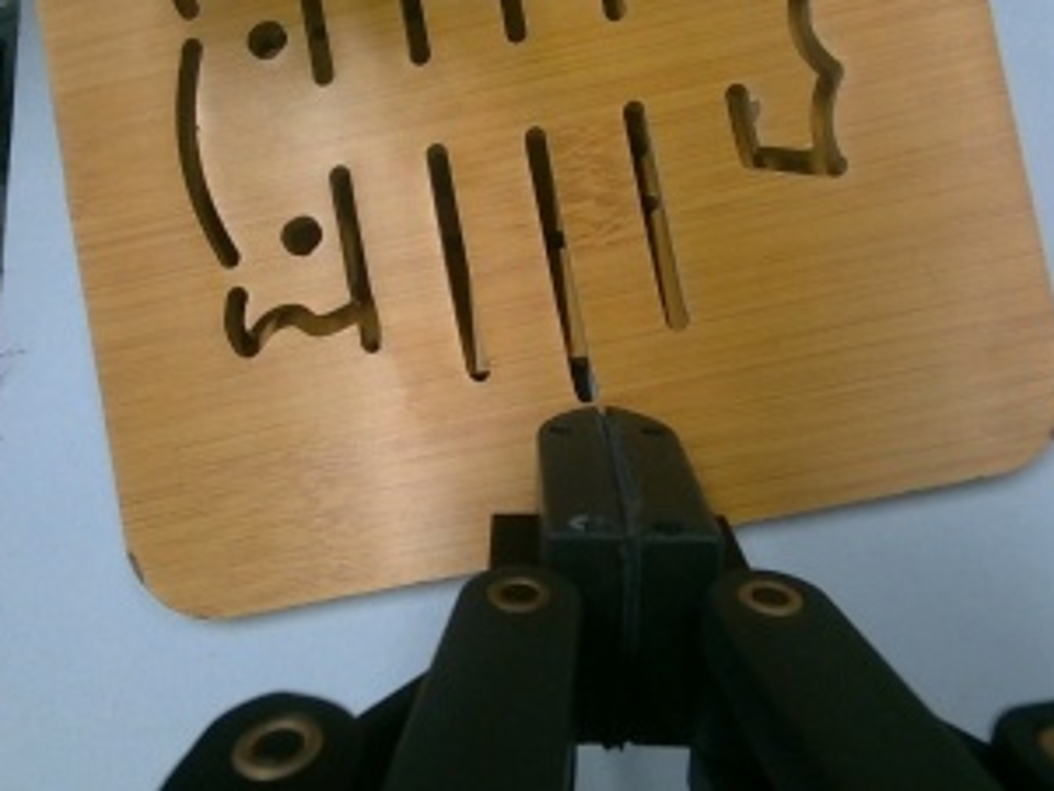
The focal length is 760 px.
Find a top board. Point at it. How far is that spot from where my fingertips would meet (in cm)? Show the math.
Where the fingertips would meet: at (585, 457), depth ≈ 11.2 cm
Top board: at (460, 211), depth ≈ 11.9 cm
Ahead = object depth - fingertip depth = 11.9 - 11.2 = 0.7 cm
Right of the fingertips ≈ -1.9 cm
Down from the fingertips ≈ -3.8 cm
Total distance = sqrt(ahead^2 + right^2 + down^2) = sqrt(0.7^2 + (-1.9)^2 + (-3.8)^2) = 4.3 cm
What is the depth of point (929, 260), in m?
0.111
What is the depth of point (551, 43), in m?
0.121
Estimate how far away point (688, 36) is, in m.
0.120
